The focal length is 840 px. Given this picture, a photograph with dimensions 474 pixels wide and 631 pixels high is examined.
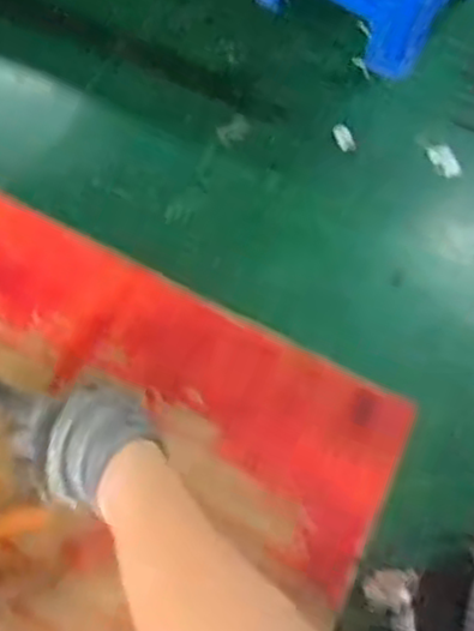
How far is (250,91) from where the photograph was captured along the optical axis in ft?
5.497

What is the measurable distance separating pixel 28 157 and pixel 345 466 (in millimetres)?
1149

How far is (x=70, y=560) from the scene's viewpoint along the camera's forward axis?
2.131ft

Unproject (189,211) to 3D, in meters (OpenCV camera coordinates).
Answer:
(-0.094, -0.206, 1.642)

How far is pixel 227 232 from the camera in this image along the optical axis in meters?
1.636

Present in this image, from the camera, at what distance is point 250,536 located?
66.7cm

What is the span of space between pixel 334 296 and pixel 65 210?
552mm

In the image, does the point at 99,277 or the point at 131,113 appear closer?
the point at 99,277

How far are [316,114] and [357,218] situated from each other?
0.235 meters

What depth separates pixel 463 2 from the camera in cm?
194.3

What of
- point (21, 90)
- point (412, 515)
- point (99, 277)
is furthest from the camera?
point (21, 90)

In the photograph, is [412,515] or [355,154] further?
[355,154]

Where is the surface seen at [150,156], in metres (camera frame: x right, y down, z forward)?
(-0.171, -0.316, 1.641)

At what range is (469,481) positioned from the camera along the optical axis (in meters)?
1.440

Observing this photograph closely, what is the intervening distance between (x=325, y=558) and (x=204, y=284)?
1001mm

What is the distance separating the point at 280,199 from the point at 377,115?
28.7 centimetres

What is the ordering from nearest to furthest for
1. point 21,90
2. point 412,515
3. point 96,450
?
1. point 96,450
2. point 412,515
3. point 21,90

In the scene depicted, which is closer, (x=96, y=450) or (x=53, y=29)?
(x=96, y=450)

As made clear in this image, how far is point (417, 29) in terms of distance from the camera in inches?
69.76

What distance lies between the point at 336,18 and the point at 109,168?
60.7cm

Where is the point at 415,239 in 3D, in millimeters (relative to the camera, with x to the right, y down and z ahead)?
(352, -151, 1635)

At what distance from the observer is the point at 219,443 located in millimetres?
688

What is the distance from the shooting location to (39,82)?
163.5 centimetres
